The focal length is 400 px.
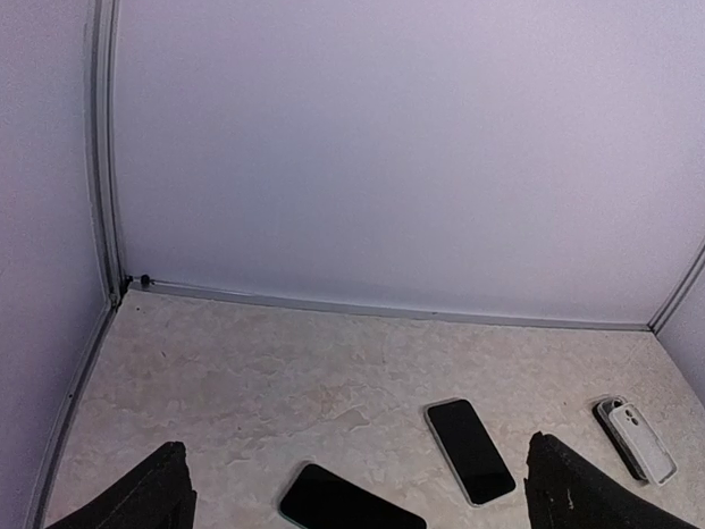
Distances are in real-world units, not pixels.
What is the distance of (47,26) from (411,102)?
422 millimetres

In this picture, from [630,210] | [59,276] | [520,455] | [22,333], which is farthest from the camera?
[630,210]

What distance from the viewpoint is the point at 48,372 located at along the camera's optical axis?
362 millimetres

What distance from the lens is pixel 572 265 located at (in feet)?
2.199

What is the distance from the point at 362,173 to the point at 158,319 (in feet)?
1.140

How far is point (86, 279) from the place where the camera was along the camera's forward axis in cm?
46.9

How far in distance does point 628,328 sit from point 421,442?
65.7 cm

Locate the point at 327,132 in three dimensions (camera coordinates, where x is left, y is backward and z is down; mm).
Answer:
(31, -482, -165)

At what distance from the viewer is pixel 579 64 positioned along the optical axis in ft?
1.468

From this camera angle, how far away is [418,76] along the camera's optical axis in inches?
17.74

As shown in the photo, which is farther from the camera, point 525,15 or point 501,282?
point 501,282

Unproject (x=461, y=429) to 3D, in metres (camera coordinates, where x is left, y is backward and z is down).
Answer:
(-0.139, -0.469, 0.210)

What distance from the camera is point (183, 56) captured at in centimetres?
39.7

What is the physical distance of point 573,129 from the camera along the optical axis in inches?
20.05

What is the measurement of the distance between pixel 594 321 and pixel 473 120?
57.5 cm

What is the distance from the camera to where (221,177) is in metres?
0.499

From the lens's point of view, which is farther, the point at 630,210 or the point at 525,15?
the point at 630,210

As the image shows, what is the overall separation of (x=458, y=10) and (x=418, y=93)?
0.118 m

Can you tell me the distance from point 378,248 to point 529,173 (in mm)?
255

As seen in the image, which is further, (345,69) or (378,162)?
(378,162)

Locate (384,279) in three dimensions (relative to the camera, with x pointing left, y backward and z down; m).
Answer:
(-0.051, -0.637, 0.024)

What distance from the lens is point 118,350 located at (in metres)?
0.454

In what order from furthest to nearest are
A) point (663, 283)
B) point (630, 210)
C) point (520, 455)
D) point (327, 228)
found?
1. point (663, 283)
2. point (630, 210)
3. point (327, 228)
4. point (520, 455)
